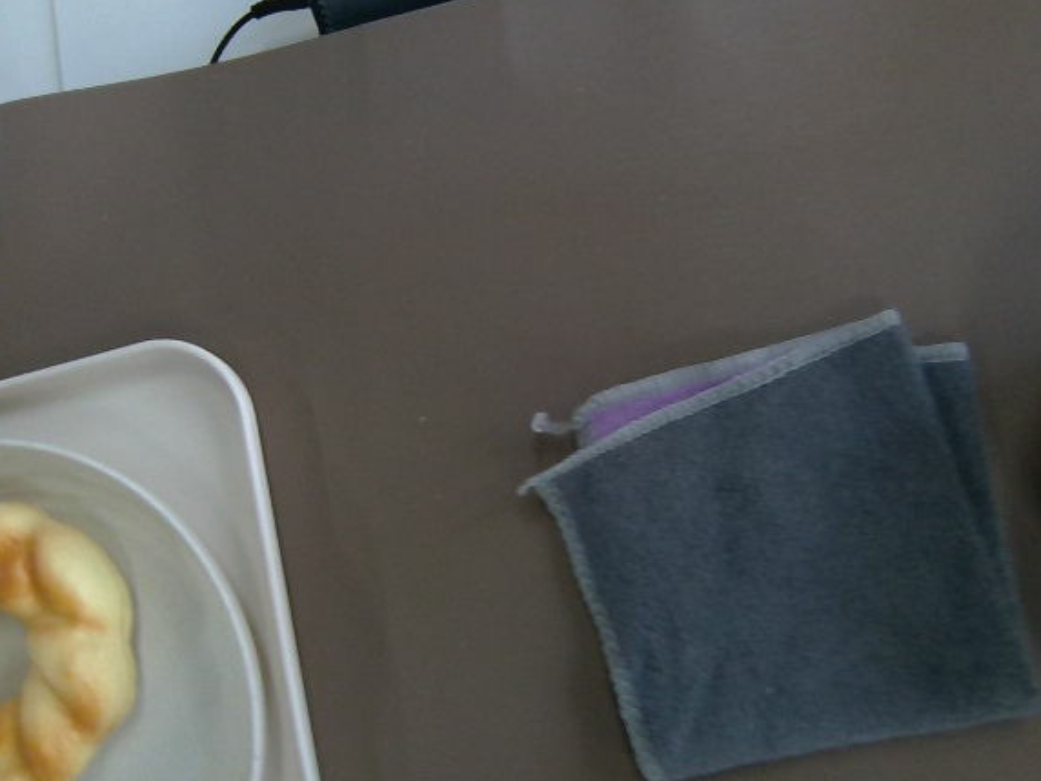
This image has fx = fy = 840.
Operator: Assess: is the grey cloth at pixel (774, 514) too wide for a finger spread of 20 centimeters? Answer yes or no.
Robot: No
Operator: right or left: where does the golden braided donut have to go to get to the grey cloth at pixel (774, 514)?
Robot: right
